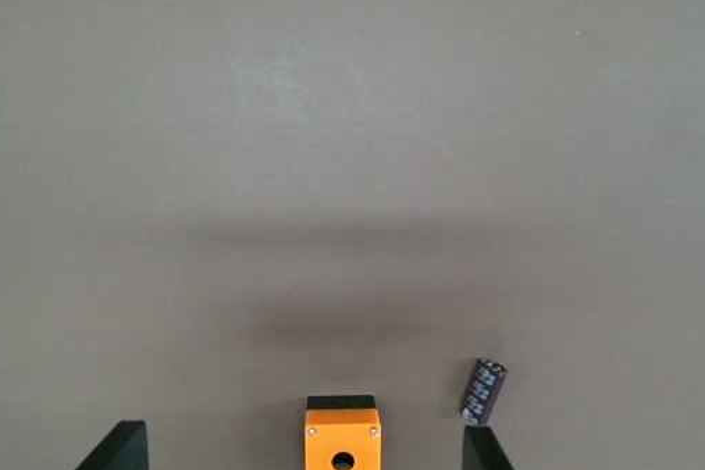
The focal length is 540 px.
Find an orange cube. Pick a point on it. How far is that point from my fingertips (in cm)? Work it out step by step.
Where the fingertips would meet: at (310, 438), depth ≈ 16.4 cm
Orange cube: at (342, 448), depth ≈ 51.0 cm
Forward = object depth − fingertip depth = 51.0 − 16.4 = 34.6 cm
Right of the fingertips ≈ 0.8 cm
Down from the fingertips ≈ 13.6 cm
Straight-line distance = √(forward² + right² + down²) = √(34.6² + 0.8² + 13.6²) = 37.2 cm
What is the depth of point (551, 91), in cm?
52.1
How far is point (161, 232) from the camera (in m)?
0.53
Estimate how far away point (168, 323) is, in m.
0.54
